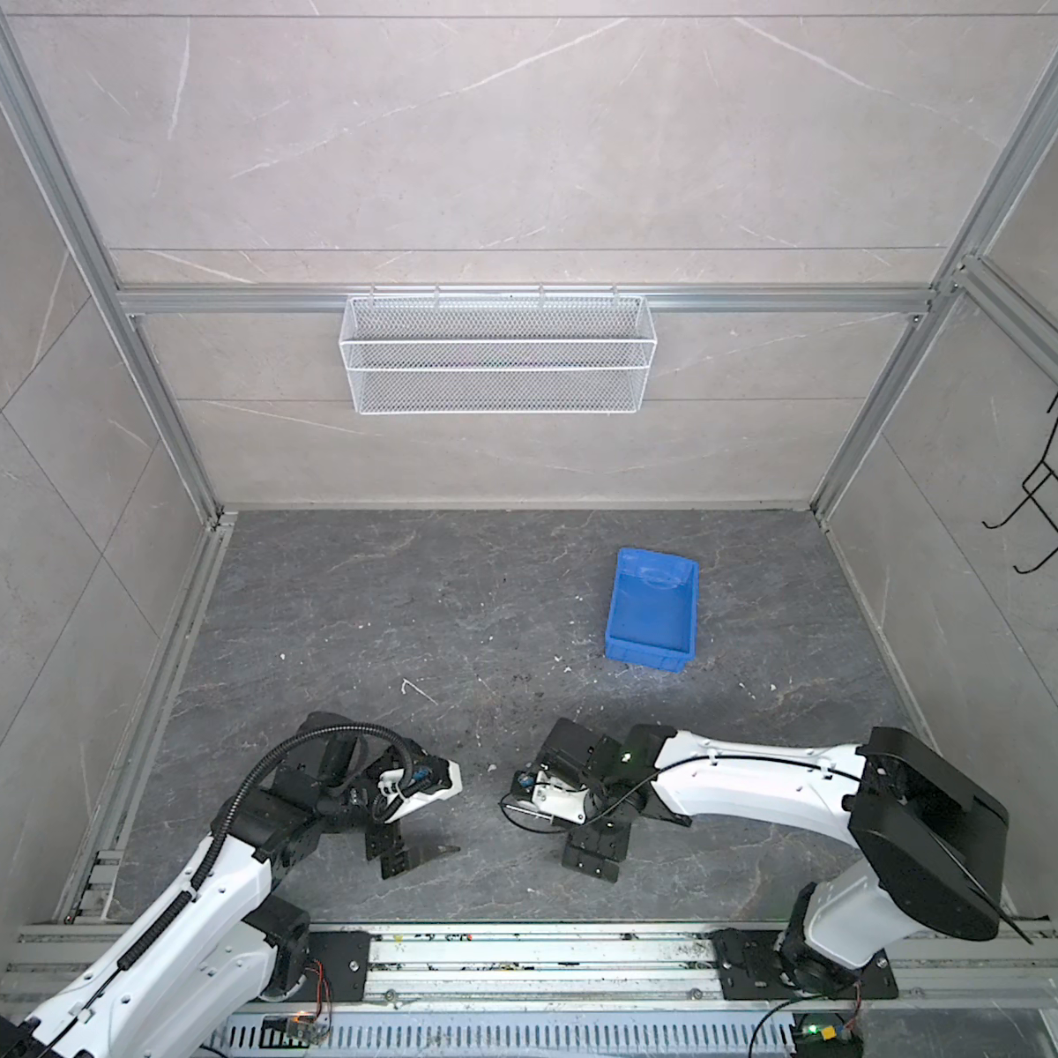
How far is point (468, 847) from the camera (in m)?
0.839
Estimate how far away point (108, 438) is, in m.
0.951
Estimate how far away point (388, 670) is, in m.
1.009
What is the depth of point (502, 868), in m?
0.822
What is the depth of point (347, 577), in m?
1.133
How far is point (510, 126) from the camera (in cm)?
77.9
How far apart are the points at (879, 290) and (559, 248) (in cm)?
47.4
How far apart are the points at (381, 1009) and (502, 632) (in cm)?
52.8
